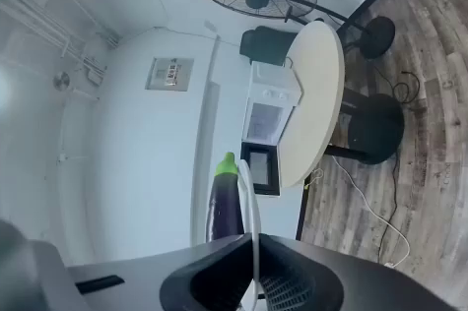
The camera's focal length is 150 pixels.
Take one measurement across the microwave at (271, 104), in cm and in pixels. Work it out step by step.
True span: about 23.9 cm
Edges: (247, 101), (292, 107)
Apparent span = sqrt((292 - 247)^2 + (107 - 101)^2) = 45 px
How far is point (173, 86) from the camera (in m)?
1.53
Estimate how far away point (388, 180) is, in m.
0.83
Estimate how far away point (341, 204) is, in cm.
129.4
